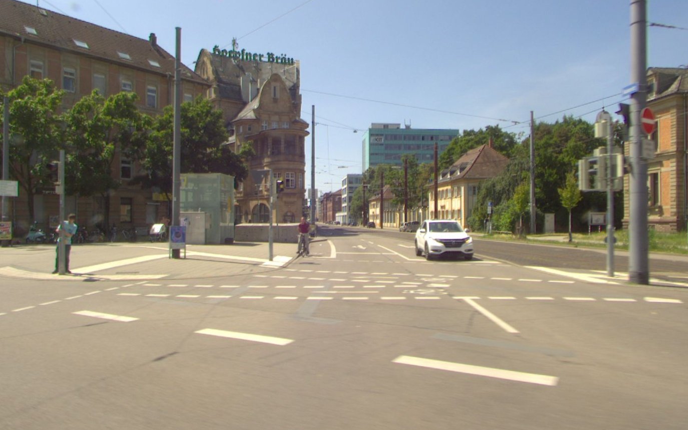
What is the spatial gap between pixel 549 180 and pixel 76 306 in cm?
5150

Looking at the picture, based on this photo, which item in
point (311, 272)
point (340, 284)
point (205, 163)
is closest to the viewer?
point (340, 284)

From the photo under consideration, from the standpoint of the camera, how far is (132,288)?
1161 cm

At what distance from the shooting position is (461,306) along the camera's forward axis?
28.4ft

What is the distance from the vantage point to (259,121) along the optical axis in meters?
64.1

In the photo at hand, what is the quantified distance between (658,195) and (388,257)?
31116 mm

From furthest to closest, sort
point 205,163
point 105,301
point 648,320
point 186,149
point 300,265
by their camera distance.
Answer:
point 205,163, point 186,149, point 300,265, point 105,301, point 648,320

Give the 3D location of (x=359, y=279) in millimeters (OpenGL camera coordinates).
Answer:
(416, -1696, -13534)

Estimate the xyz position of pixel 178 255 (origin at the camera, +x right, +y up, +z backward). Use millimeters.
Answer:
(-6687, -1578, -19549)

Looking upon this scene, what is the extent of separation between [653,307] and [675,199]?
122 feet

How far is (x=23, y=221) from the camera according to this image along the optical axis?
38.4m

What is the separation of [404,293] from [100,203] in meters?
40.7

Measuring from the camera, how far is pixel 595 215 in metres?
52.1

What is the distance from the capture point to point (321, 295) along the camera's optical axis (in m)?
10.3

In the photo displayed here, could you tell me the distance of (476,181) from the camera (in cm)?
7079

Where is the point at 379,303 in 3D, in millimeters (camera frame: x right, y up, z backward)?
(637, -1561, -9029)

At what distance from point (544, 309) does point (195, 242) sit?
76.8 feet

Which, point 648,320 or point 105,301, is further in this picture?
point 105,301

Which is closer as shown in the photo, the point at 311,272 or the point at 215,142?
the point at 311,272

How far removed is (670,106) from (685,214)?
8169mm

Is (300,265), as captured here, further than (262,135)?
No

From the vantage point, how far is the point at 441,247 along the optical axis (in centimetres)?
1891

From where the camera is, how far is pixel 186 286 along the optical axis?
12.2 m
